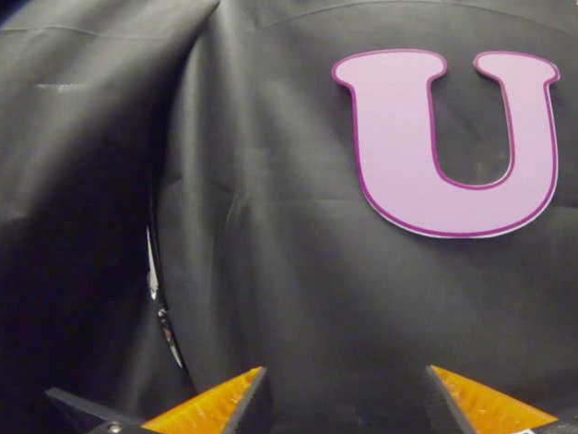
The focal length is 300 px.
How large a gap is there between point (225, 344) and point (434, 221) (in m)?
0.299

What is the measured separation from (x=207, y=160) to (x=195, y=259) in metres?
0.130

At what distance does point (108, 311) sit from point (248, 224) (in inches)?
8.40

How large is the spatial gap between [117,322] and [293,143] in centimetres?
33.2

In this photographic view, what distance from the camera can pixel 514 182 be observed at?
29.5 cm

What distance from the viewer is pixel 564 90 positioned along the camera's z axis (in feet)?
0.818

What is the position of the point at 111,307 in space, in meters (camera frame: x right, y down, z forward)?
(-0.203, 0.102, 0.278)

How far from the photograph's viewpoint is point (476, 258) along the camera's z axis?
1.037ft

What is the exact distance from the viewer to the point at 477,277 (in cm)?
31.5

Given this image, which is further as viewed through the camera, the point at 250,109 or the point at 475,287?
the point at 250,109

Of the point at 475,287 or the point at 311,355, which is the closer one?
the point at 475,287

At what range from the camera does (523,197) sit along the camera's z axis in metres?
0.291

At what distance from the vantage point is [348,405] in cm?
35.8

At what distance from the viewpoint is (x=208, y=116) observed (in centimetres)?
35.5

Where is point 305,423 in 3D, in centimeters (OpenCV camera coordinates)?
(0.7, 36.7, 37.1)

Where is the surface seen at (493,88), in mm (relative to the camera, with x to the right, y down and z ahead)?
(248, -207, 294)

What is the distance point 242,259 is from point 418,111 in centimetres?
30.7

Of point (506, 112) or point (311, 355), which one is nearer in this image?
point (506, 112)

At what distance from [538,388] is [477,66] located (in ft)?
1.825

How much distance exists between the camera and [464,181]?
32.3cm

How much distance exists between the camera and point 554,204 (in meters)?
0.274
